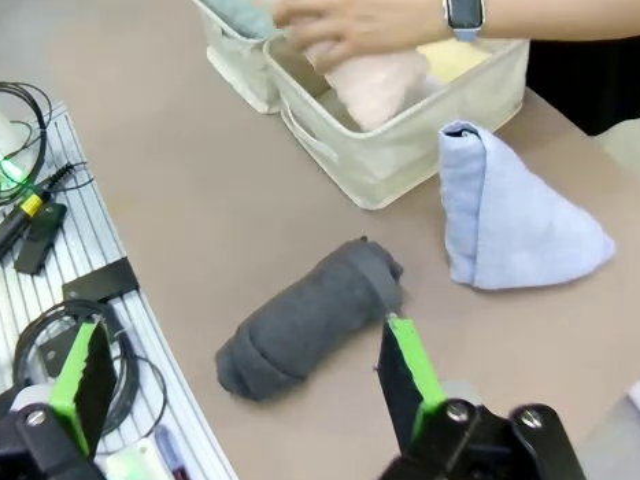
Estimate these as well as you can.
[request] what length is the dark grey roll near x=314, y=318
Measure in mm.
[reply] 215 mm.
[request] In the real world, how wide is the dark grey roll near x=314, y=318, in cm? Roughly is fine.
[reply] 8 cm.
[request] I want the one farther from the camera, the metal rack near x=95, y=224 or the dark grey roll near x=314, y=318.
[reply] The metal rack.
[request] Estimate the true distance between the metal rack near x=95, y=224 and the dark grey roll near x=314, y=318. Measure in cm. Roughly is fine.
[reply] 55 cm.
